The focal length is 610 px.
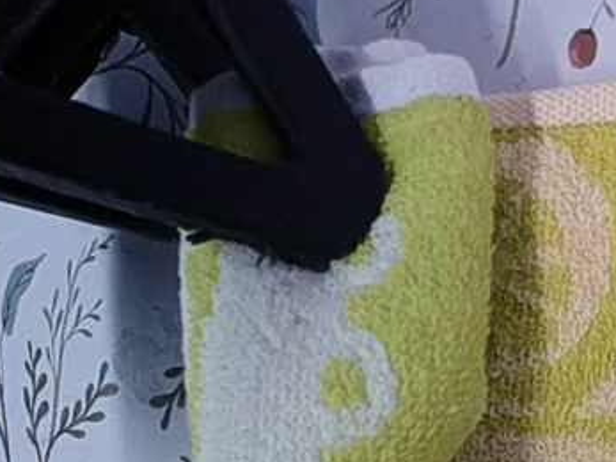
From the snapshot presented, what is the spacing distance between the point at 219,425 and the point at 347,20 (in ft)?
0.29

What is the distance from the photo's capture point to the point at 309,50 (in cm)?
8.2

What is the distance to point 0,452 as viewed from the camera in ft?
0.52

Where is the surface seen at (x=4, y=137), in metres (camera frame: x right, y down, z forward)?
(-0.035, -0.011, 0.063)

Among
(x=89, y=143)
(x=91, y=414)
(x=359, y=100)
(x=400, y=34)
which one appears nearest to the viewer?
(x=89, y=143)

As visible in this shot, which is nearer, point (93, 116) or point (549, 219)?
point (93, 116)

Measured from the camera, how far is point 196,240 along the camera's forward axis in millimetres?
87

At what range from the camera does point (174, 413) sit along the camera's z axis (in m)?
0.13

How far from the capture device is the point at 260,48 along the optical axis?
0.08 m

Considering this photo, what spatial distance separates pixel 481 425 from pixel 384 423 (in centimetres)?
3.1

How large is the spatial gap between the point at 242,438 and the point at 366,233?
0.108ft

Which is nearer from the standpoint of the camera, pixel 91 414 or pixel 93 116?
pixel 93 116

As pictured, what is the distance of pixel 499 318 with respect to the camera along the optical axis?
99 mm

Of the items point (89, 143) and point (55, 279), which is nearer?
point (89, 143)

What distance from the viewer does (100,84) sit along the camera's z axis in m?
0.16

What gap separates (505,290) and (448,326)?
24 mm

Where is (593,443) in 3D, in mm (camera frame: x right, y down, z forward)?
(47, 35, 88)

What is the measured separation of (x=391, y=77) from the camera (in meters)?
0.09

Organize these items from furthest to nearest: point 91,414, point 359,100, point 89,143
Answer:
point 91,414 > point 359,100 > point 89,143

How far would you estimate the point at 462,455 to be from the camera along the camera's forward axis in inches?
3.90

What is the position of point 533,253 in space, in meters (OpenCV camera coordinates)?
(0.038, 0.004, 0.098)

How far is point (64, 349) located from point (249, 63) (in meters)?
0.11

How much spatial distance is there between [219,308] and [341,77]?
0.04m
